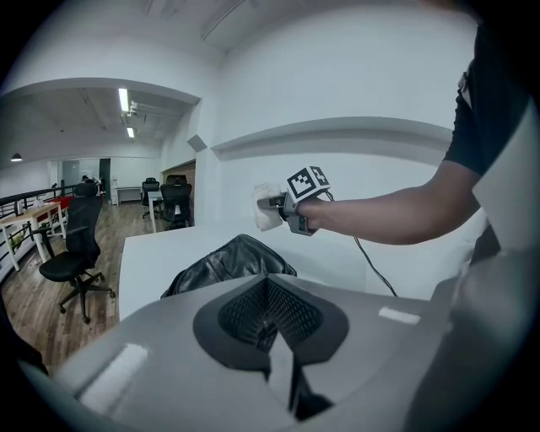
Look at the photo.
Which one is more distant from the lens: the spot at [245, 179] or the spot at [201, 168]? Reply in plain English. Answer: The spot at [201, 168] is further.
I want to know how far the spot at [232, 181] is from the camera. [inches] No need to be exact. Reply in plain English. Answer: Looks like 56 inches.
Work out how far the spot at [232, 181] is from the spot at [272, 326]. [inches] No need to be exact. Reply in plain English. Answer: Close to 55 inches.
distance from the spot at [245, 179] to the spot at [201, 168] in inches? No need to be exact. Reply in plain English. Answer: 29 inches or so.
Does the camera see the spot at [272, 326] at a greater distance than the spot at [282, 129]? Return a boolean. Answer: False
Taking depth into account, what's the distance between the spot at [364, 243] and the spot at [335, 197] in inches? No need to be exact. Reply in plain English. Answer: 13 inches
